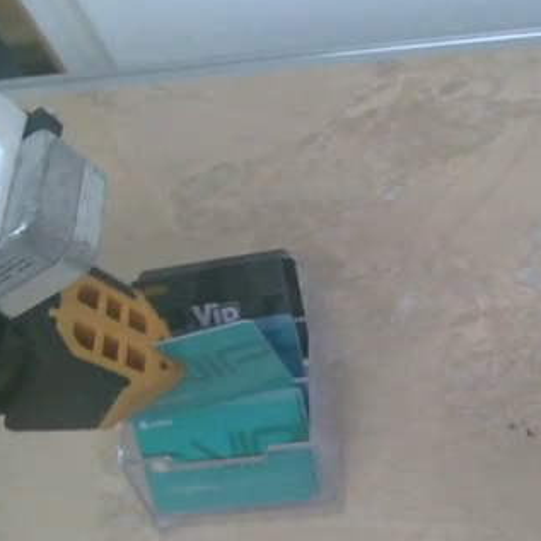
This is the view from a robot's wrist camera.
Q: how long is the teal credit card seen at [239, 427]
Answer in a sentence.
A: The object referred to as the teal credit card seen at [239, 427] is roughly 9.0 cm long.
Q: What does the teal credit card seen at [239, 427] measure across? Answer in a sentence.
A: Width-wise, the teal credit card seen at [239, 427] comes in at 2.8 cm.
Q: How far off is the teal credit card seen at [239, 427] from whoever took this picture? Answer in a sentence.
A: Judging by eye, the teal credit card seen at [239, 427] is 33.7 cm from the camera.
